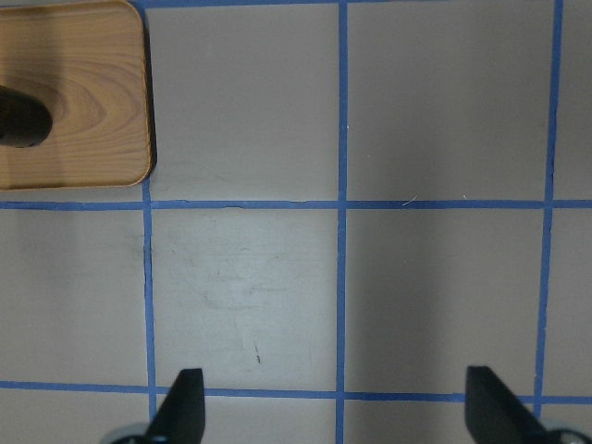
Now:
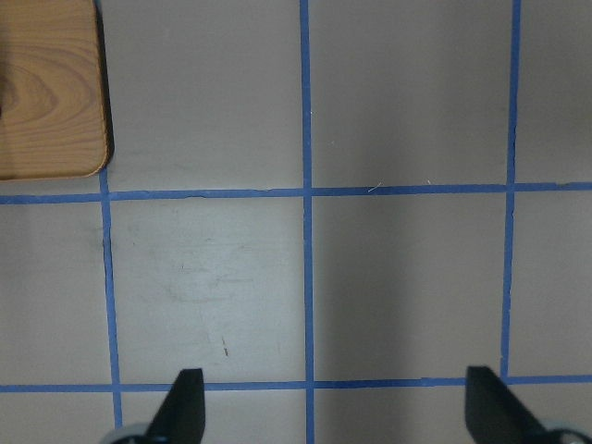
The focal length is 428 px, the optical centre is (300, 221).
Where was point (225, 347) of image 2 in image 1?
[257, 354]
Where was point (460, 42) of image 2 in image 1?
[499, 57]
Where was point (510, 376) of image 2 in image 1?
[544, 395]
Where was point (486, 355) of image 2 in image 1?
[520, 373]
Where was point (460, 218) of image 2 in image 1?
[495, 234]
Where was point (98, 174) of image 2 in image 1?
[141, 183]
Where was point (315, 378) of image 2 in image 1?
[346, 389]
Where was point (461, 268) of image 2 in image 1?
[495, 284]
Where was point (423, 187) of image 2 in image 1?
[458, 202]
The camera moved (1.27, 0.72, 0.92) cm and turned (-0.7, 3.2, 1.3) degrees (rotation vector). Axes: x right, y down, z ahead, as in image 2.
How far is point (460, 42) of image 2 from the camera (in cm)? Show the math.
In image 1: (499, 57)
Lens distortion: small
With the camera's turn undone = (499, 57) rotated by (0.7, -3.2, -1.3) degrees = (468, 51)
Parallax in y = 51 − 42 = 9 px, too small to triangulate
Depth ≈ 49.3 cm
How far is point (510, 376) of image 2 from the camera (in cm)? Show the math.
In image 1: (544, 395)
Lens distortion: small
With the camera's turn undone = (544, 395) rotated by (0.7, -3.2, -1.3) degrees = (516, 379)
Parallax in x = 516 − 510 = 6 px, too small to triangulate
Depth ≈ 52.9 cm
